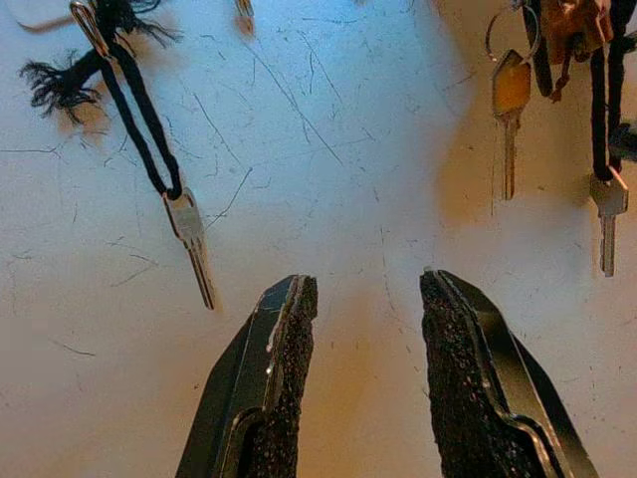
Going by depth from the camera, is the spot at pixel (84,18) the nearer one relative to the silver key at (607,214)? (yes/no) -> yes
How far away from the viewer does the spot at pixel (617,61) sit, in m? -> 0.131 metres
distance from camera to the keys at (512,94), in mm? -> 136 millimetres
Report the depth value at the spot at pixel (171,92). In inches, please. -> 5.1 inches
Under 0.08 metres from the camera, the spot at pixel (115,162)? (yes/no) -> no
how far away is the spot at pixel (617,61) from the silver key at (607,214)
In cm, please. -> 5.6 centimetres
